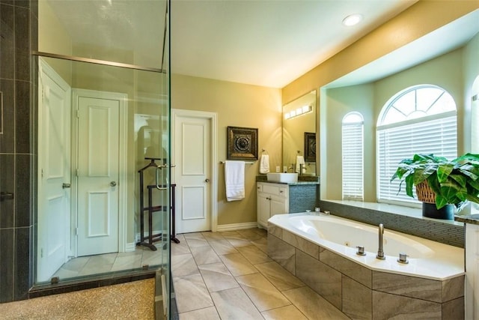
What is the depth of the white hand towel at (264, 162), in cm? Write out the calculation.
Endpoints: (265, 154), (264, 173)
True size ~ 34.6 cm
Size in pixels = sqrt((265 - 264)**2 + (173 - 154)**2) = 19 px
Focal length ~ 210 px
Depth = focal length * true size / size in pixels = 210 * 34.6 / 19 = 382.4 cm
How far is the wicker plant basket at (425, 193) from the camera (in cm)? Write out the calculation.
Endpoints: (425, 180), (425, 202)
True size ~ 20.7 cm
Size in pixels = 202 - 180 = 22 px
Depth = focal length * true size / size in pixels = 210 * 20.7 / 22 = 197.6 cm
